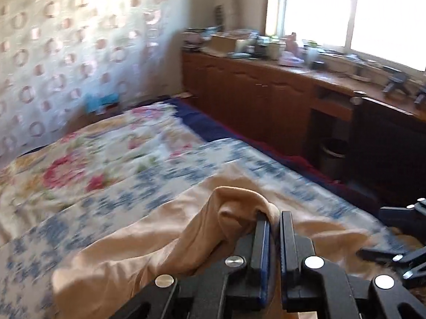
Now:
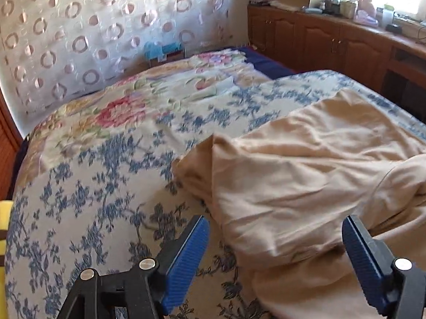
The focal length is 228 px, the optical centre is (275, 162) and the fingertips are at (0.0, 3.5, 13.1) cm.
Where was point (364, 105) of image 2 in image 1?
[241, 180]
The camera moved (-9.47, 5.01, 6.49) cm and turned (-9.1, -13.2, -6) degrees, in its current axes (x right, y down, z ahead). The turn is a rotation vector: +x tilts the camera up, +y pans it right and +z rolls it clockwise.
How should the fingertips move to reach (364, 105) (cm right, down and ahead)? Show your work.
Match in image 1: (241, 180)
Lens distortion: too large to triangulate
Depth ≈ 30.2 cm
Right of the camera ≈ 12.8 cm
Down from the camera ≈ -8.1 cm
From the fingertips = (right, down, depth) − fingertips = (12.8, -8.1, 30.2) − (0.0, 3.5, 13.1) = (12.8, -11.6, 17.1) cm
If I closed now, would that point be between the fingertips? no
